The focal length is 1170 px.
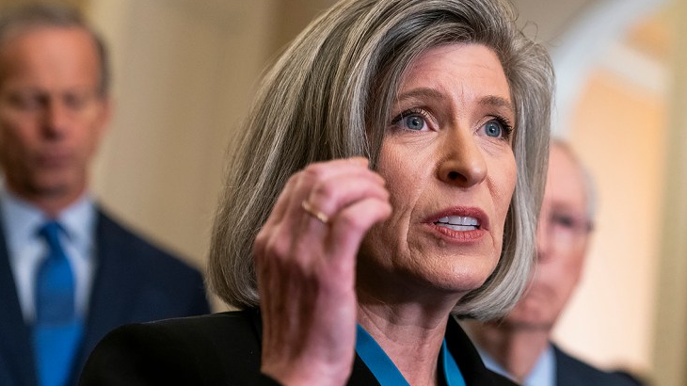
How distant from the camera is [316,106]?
1.78 meters

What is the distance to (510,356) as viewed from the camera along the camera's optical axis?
2897mm

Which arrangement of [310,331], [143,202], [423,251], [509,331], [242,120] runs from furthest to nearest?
[143,202], [509,331], [242,120], [423,251], [310,331]

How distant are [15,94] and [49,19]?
29 centimetres

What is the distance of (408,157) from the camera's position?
5.61ft

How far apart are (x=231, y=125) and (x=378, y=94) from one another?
17.3 feet

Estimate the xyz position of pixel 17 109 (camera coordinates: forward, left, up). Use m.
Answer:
(3.24, 0.90, 0.23)

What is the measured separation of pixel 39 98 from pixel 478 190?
1.88 m

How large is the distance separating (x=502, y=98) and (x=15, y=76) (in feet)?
6.17

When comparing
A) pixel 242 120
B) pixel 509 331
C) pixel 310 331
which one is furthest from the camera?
pixel 509 331

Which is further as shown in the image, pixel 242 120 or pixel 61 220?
pixel 61 220

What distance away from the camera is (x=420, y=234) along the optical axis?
168 cm

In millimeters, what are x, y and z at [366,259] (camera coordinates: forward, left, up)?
(1746, -34, -99)

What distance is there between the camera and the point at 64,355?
112 inches

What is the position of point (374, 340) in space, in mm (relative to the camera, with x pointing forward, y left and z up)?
(1731, -45, -217)

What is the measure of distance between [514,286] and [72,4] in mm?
5609

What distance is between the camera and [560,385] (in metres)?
2.77

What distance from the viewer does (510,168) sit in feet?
5.95

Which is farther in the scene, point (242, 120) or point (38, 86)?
point (38, 86)

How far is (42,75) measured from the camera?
327 centimetres

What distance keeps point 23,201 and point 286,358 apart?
192 centimetres

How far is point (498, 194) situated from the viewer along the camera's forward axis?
69.4 inches

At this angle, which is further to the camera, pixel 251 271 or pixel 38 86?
pixel 38 86
